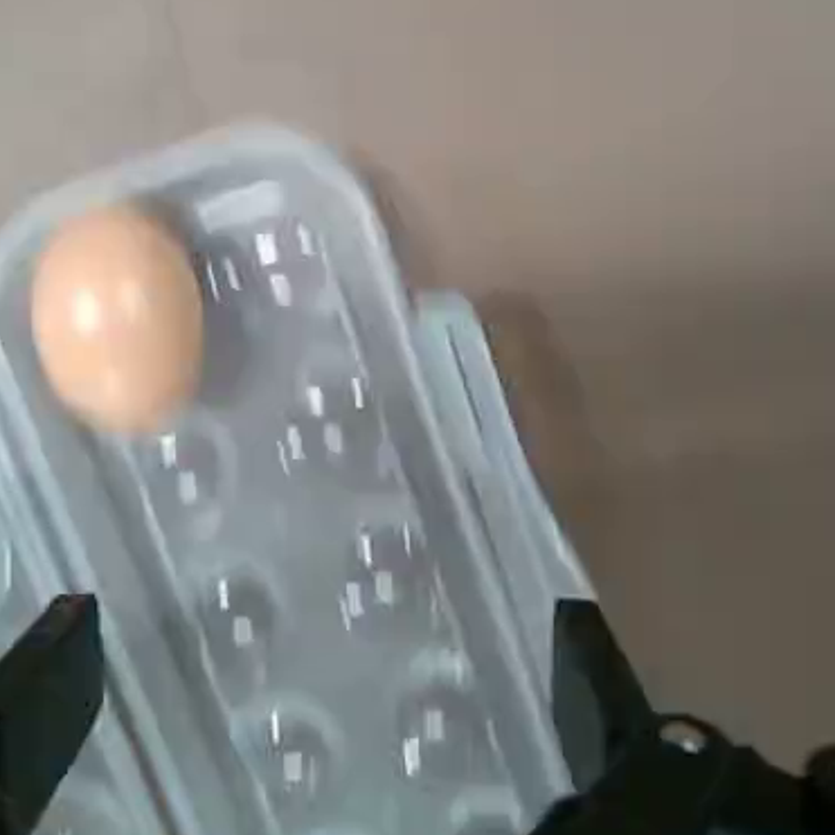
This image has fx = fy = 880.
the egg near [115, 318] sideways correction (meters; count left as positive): +0.055
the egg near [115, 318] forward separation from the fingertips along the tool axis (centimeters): 5.9
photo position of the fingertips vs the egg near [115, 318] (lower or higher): lower
